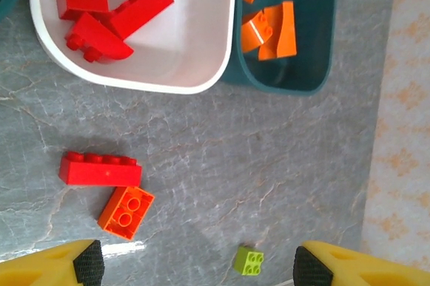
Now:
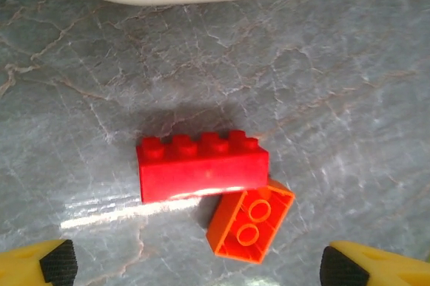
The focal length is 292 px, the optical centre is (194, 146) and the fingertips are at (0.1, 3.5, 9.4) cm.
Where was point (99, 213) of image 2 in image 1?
[26, 198]
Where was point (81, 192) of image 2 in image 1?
[17, 182]
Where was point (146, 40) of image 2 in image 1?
[80, 97]
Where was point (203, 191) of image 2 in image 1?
[103, 183]
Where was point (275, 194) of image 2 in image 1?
[143, 195]
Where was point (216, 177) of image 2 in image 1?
[112, 176]
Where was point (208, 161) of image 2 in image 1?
[109, 166]
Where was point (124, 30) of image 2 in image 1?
[69, 89]
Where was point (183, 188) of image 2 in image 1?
[92, 180]
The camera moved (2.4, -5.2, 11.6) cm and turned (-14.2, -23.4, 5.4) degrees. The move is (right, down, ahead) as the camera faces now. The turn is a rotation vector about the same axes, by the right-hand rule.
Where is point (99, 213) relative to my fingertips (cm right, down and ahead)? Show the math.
In image 1: (26, 198)
Lens distortion: small
With the camera's turn undone = (26, 198) rotated by (14.2, 23.4, -5.4) degrees = (164, 131)
Disparity in y = 131 - 213 = -82 px
Pixels from centre = 131 - 146 = -15 px
Depth = (focal length · move down - pixels from centre · move ahead) / disparity = (292 · (-5.2) - (-15) · 11.6) / (-82) = (-1518.4 - (-174)) / (-82) = -1344.4 / (-82) = 16.4 cm
Right of the camera = (x - centre x) · depth / focal length = (99 - 194) · 16.4 / 292 = -5.3 cm
Down from the camera = (y - centre y) · depth / focal length = (213 - 146) · 16.4 / 292 = 3.8 cm
Offset = (right, down, depth) - fingertips = (-5.3, 3.8, 16.4) - (0.1, 3.5, 9.4) = (-5.4, 0.3, 7.0) cm
Would closing now pinch that exact spot? no
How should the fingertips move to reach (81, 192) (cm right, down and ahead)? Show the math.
In image 1: (17, 182)
Lens distortion: small
With the camera's turn undone = (17, 182) rotated by (14.2, 23.4, -5.4) degrees = (155, 118)
Disparity in x = 155 - 81 = 74 px
Pixels from centre = 155 - 194 = -39 px
Depth = (focal length · move right - pixels from centre · move ahead) / disparity = (292 · 2.4 - (-39) · 11.6) / 74 = (700.8 - (-452.4)) / 74 = 1153.2 / 74 = 15.6 cm
Right of the camera = (x - centre x) · depth / focal length = (81 - 194) · 15.6 / 292 = -6.0 cm
Down from the camera = (y - centre y) · depth / focal length = (192 - 146) · 15.6 / 292 = 2.5 cm
Offset = (right, down, depth) - fingertips = (-6.0, 2.5, 15.6) - (0.1, 3.5, 9.4) = (-6.1, -1.0, 6.2) cm
Would closing now pinch that exact spot? no
